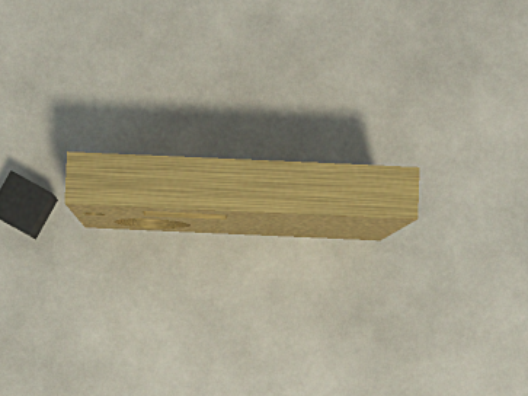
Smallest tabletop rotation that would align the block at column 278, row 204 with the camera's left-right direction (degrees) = 2 degrees
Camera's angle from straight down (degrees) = 9 degrees
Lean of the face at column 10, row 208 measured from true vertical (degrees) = 90 degrees
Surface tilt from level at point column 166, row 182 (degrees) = 0 degrees
